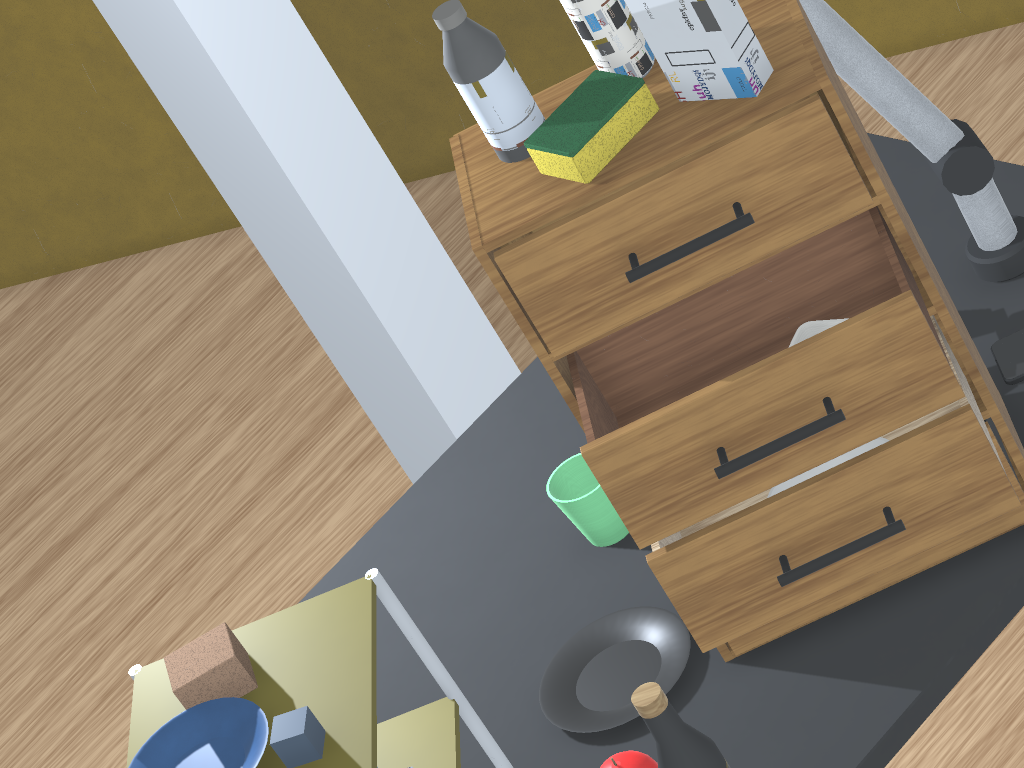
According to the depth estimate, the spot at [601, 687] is 3.42 m from the camera.
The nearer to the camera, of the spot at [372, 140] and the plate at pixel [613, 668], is the plate at pixel [613, 668].
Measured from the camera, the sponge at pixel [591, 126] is 3.04 m away.
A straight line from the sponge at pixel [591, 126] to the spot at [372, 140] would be 1.95 m long.
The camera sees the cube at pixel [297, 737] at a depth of 2.94 m.
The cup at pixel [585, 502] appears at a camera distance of 3.55 m.
